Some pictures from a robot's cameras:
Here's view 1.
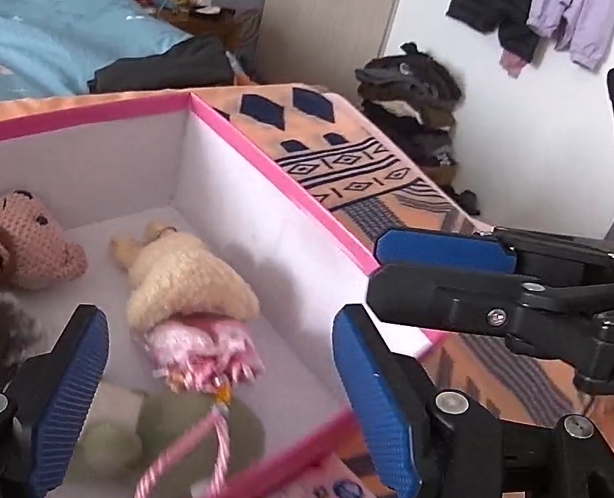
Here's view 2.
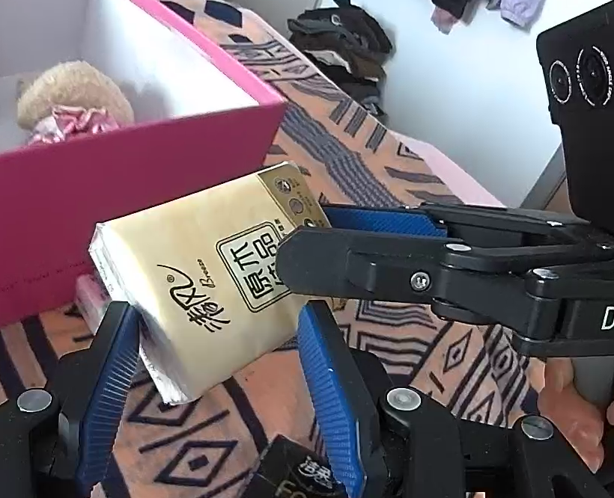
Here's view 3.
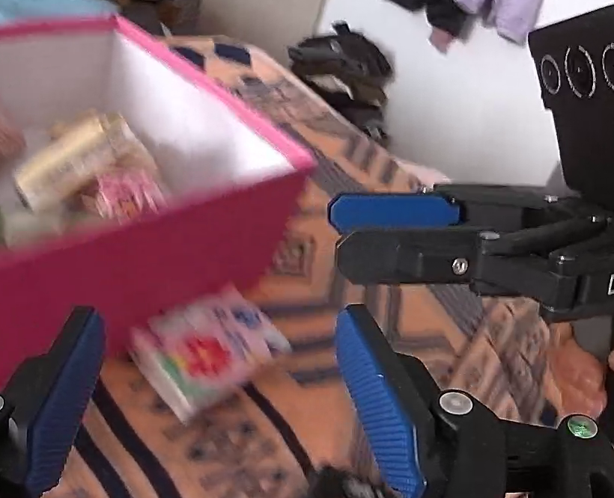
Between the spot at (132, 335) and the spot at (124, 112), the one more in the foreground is the spot at (132, 335).
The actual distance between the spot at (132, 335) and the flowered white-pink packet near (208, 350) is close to 1.6 inches.
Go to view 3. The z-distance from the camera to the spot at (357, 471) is 9.5 inches.
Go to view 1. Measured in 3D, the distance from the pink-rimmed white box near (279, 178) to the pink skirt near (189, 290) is 3.3 inches.
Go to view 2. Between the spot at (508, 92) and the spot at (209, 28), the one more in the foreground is the spot at (209, 28).
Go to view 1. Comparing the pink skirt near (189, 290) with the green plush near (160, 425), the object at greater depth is the pink skirt.
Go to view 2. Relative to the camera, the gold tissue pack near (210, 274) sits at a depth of 4.9 inches.
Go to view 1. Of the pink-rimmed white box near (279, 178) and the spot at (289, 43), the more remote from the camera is the spot at (289, 43).
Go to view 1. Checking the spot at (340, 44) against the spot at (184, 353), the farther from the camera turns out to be the spot at (340, 44).
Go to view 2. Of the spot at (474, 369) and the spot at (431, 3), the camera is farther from the spot at (431, 3).
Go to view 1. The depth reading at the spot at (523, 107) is 56.1 inches.
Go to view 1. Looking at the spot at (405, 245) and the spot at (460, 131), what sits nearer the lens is the spot at (405, 245).
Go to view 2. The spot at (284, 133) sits 16.5 inches from the camera.
